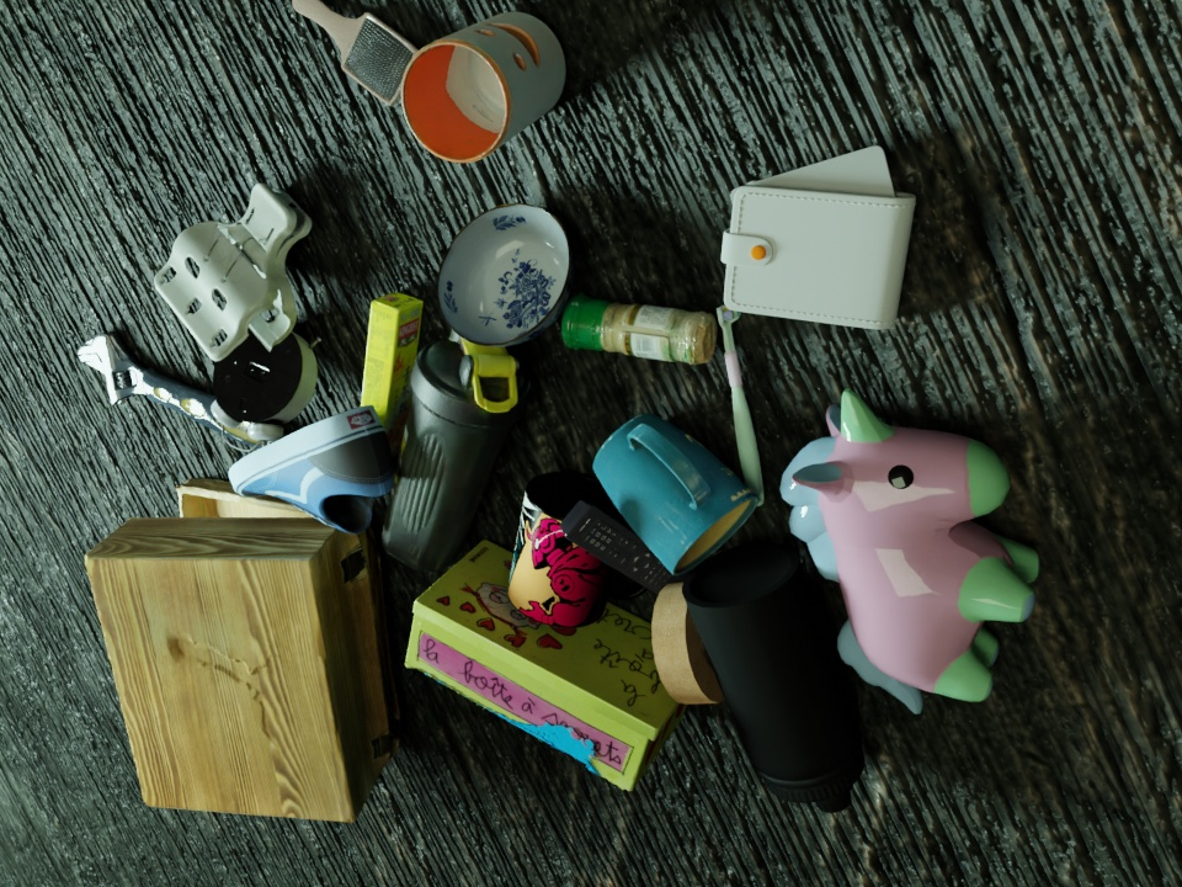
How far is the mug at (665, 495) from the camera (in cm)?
83.2
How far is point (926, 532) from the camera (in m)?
0.706
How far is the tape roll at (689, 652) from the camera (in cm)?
87.0
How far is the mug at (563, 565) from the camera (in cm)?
91.2
